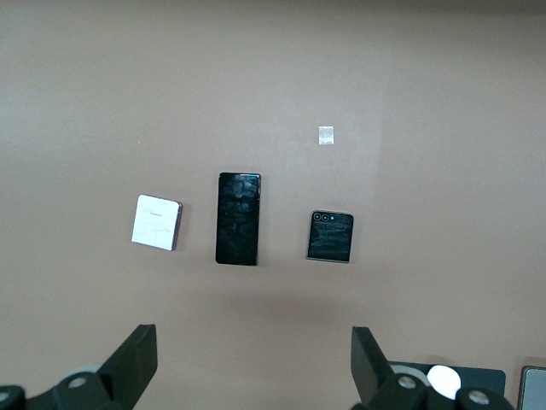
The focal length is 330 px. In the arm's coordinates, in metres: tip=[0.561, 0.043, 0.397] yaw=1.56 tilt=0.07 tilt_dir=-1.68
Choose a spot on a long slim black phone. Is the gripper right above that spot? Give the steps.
Long slim black phone: pixel (237, 219)
Spot straight below the gripper: (286, 225)
Gap right in the image ≈ -0.083 m
Gap up in the image ≈ 0.011 m
Image right, in the arm's axes = (cos(yaw), sin(yaw)) = (cos(1.56), sin(1.56)) = (0.011, 1.000)
Image up, in the arm's axes = (-sin(yaw), cos(yaw)) = (-1.000, 0.011)
Move = gap right × image right + gap up × image up = -0.083 × (0.011, 1.000) + 0.011 × (-1.000, 0.011) = (-0.012, -0.083) m
Target = tip + move = (0.561, 0.043) + (-0.012, -0.083) = (0.549, -0.040) m
Distance to move = √((-0.012)² + (-0.083)²) = 0.084 m
Lined up (within 0.02 m)? 0.084 ≥ 0.02, so no
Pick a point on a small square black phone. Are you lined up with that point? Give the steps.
Small square black phone: pixel (330, 232)
Spot straight below the gripper: (286, 225)
Gap right in the image ≈ 0.074 m
Gap up in the image ≈ -0.012 m
Image right, in the arm's axes = (cos(yaw), sin(yaw)) = (cos(1.56), sin(1.56)) = (0.011, 1.000)
Image up, in the arm's axes = (-sin(yaw), cos(yaw)) = (-1.000, 0.011)
Move = gap right × image right + gap up × image up = 0.074 × (0.011, 1.000) + (-0.012) × (-1.000, 0.011) = (0.013, 0.074) m
Target = tip + move = (0.561, 0.043) + (0.013, 0.074) = (0.574, 0.117) m
Distance to move = √(0.013² + 0.074²) = 0.075 m
Lined up (within 0.02 m)? 0.075 ≥ 0.02, so no
